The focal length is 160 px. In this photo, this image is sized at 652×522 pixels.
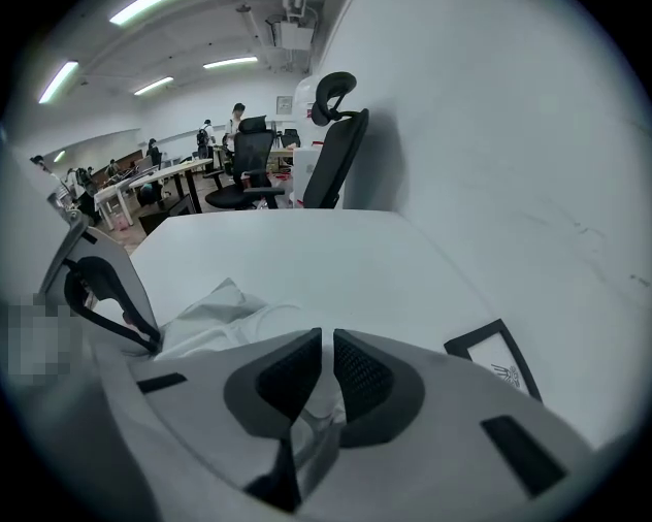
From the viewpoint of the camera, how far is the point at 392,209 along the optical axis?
0.44 metres

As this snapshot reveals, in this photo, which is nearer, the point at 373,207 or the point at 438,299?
the point at 438,299

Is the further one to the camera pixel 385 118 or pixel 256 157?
pixel 256 157

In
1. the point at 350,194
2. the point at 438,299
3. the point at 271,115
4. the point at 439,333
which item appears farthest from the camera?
the point at 271,115

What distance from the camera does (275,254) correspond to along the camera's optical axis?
9.14 inches

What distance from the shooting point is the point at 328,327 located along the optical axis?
15.5cm

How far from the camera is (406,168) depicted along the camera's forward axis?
0.35m

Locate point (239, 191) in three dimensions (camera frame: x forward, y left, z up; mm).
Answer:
(1436, 911, 730)

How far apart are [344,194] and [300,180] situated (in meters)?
0.48

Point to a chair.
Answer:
[335, 152]

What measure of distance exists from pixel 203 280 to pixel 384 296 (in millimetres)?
241

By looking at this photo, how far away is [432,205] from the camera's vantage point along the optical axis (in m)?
0.29

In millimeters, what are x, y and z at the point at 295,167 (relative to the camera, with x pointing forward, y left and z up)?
(1082, 237, 722)

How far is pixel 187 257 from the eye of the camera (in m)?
0.20

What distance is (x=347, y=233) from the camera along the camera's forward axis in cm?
29.4

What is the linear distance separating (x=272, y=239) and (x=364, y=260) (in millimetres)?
158

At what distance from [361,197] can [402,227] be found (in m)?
0.38

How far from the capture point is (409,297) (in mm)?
191
